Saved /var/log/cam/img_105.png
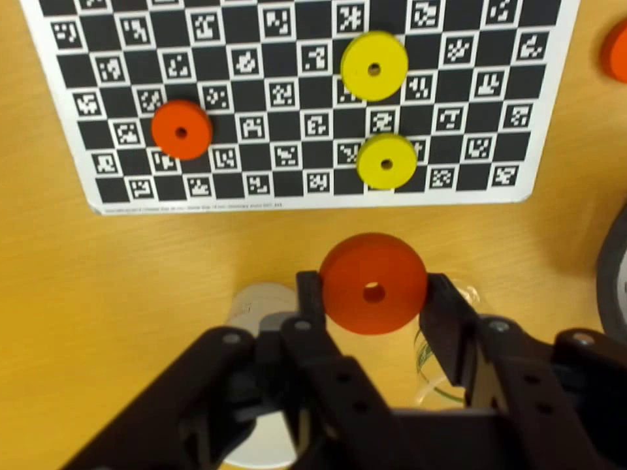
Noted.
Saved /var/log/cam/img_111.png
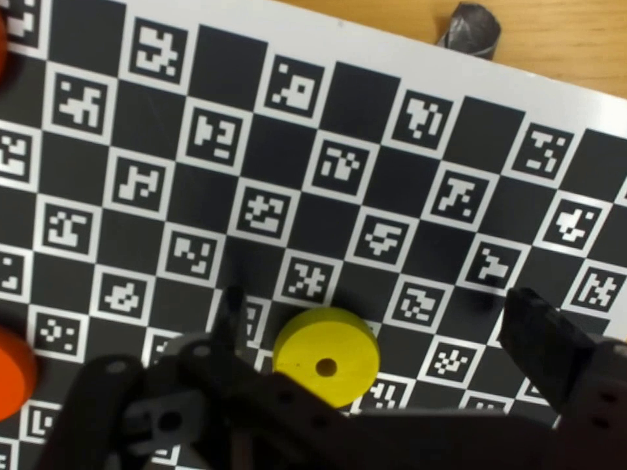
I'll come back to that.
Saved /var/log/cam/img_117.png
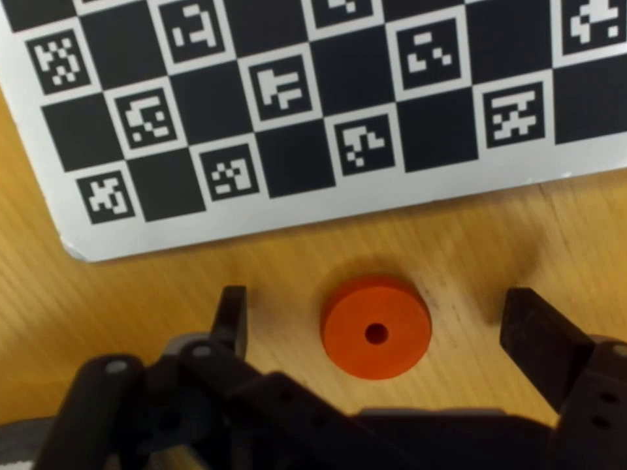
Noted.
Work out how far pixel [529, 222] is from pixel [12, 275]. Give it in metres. The straight-line distance between pixel [529, 222] and pixel [12, 275] is 0.175 meters.
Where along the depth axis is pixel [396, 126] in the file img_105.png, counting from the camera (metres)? Seen from the camera, pixel [396, 126] in the file img_105.png lies at a depth of 0.297 meters.
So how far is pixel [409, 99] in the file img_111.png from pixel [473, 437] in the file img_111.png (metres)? The distance separating pixel [409, 99] in the file img_111.png and pixel [473, 437] in the file img_111.png is roughly 0.095 meters.
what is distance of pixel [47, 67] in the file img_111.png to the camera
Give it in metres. The camera's distance to pixel [47, 67] in the file img_111.png comes out to 0.133 meters.
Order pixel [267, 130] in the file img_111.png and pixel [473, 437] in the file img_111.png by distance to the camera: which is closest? Looking at pixel [267, 130] in the file img_111.png and pixel [473, 437] in the file img_111.png, what sits nearer the lens is pixel [473, 437] in the file img_111.png.
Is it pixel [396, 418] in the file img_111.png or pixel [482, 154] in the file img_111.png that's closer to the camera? Of pixel [396, 418] in the file img_111.png and pixel [482, 154] in the file img_111.png, the camera is closer to pixel [396, 418] in the file img_111.png.
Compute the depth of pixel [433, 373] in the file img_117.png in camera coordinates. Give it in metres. Pixel [433, 373] in the file img_117.png appears at a camera distance of 0.177 meters.
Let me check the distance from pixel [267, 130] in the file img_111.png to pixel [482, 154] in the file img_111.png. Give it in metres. Straight-line distance, pixel [267, 130] in the file img_111.png to pixel [482, 154] in the file img_111.png: 0.067 meters.
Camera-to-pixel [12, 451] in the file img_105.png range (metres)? Seen from the camera, pixel [12, 451] in the file img_105.png lies at a depth of 0.476 meters.
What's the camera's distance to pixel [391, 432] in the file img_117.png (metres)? The scene depth at pixel [391, 432] in the file img_117.png is 0.090 meters.
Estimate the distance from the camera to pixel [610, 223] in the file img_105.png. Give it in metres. The z-distance from the camera to pixel [610, 223] in the file img_105.png is 0.344 meters.
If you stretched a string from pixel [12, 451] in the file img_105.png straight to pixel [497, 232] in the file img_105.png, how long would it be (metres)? The direct distance between pixel [12, 451] in the file img_105.png and pixel [497, 232] in the file img_105.png works out to 0.511 meters.
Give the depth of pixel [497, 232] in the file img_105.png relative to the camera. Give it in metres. The scene depth at pixel [497, 232] in the file img_105.png is 0.347 meters.
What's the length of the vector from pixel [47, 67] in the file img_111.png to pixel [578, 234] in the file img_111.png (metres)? Pixel [578, 234] in the file img_111.png lies at a distance from pixel [47, 67] in the file img_111.png of about 0.174 meters.
